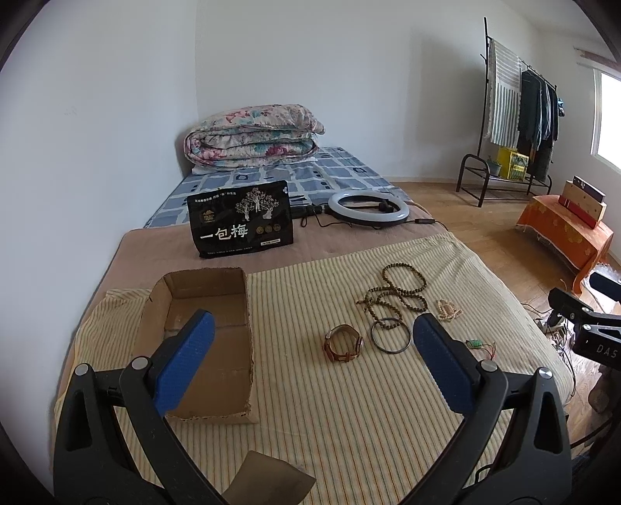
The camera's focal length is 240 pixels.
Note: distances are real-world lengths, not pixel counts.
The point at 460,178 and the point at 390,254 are 181 cm apart.
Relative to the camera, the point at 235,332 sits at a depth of 35 cm.
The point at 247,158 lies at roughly 117 cm from the camera.
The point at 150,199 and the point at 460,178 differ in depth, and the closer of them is the point at 150,199.
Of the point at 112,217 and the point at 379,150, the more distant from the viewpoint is the point at 379,150.
